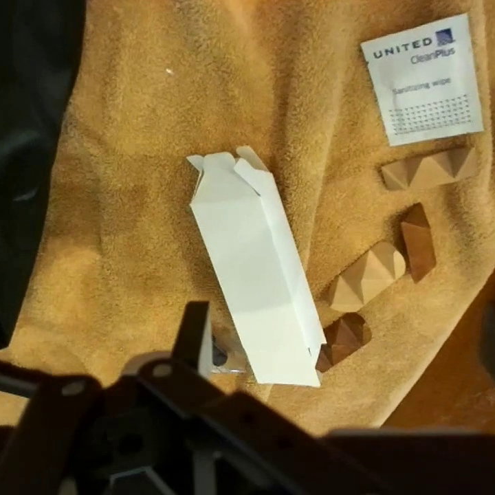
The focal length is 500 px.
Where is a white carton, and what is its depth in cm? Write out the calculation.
Pixel: (260, 275)
Edges: (219, 283), (299, 256)
Apparent span = √((299 − 219)² + (283 − 256)²) = 84 px
Real span ≈ 6.0 cm
Depth = focal length × real span / apparent span = 500 × 6.0 / 84 = 35.7 cm
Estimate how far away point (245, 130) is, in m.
0.342
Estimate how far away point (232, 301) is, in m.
0.367
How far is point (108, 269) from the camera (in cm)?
40.7
